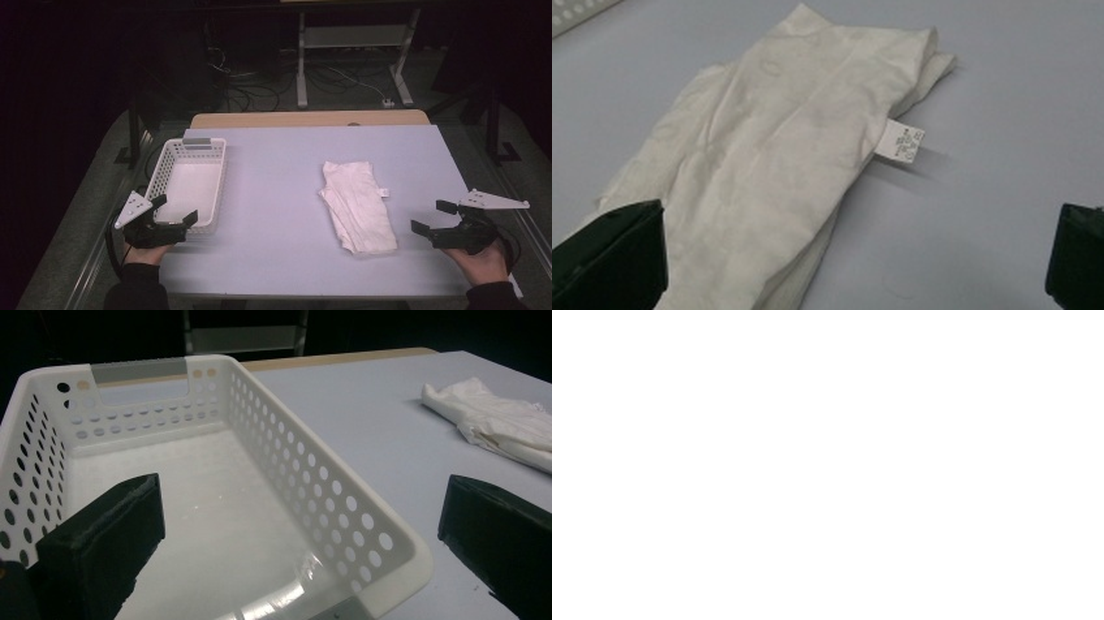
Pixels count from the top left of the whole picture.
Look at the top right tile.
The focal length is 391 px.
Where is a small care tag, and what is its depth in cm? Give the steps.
Location: (904, 142)
Edges: (883, 137), (917, 148)
Size in pixels = √((917 - 883)² + (148 - 137)²) = 36 px
Real size ≈ 2.0 cm
Depth = focal length · real size / size in pixels = 391 · 2.0 / 36 = 21.7 cm
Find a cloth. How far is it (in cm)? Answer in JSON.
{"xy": [767, 191], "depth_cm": 20.7}
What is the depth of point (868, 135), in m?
0.215
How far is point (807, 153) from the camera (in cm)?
21.5
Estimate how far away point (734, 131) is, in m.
0.241
